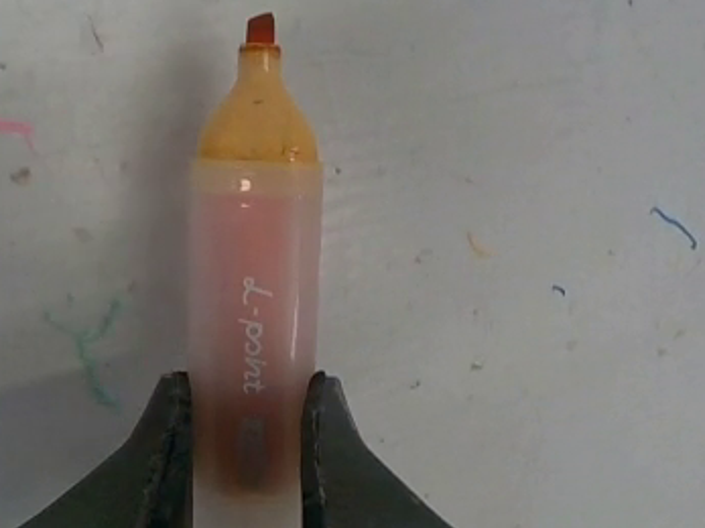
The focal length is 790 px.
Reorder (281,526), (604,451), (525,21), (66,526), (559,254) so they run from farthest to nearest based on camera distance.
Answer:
(604,451)
(559,254)
(525,21)
(281,526)
(66,526)

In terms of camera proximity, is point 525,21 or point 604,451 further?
point 604,451

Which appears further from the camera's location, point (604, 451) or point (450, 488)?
point (604, 451)

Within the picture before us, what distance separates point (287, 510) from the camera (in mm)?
140

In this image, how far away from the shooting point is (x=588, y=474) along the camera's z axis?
0.792ft

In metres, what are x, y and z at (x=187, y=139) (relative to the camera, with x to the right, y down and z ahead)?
(-0.033, -0.025, 0.159)

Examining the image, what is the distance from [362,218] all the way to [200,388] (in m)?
0.06

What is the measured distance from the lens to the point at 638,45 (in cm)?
21.2

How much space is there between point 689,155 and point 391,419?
115mm

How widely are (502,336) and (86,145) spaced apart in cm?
11.8

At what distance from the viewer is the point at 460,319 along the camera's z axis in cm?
20.3

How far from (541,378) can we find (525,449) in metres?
0.02

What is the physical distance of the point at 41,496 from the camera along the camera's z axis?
16.0 cm

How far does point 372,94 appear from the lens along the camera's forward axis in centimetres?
17.7

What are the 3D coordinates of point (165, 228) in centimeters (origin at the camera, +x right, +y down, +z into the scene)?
(-3.8, -0.7, 16.0)

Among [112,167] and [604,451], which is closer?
[112,167]

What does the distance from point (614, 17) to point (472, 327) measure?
0.287 feet

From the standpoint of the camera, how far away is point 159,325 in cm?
16.5

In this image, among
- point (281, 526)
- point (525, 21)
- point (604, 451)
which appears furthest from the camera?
point (604, 451)

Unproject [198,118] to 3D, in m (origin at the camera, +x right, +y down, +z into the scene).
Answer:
(-0.031, -0.029, 0.159)

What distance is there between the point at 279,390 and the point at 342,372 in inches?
2.12

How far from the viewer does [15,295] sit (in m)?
0.15

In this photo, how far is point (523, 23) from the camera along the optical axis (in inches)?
7.56
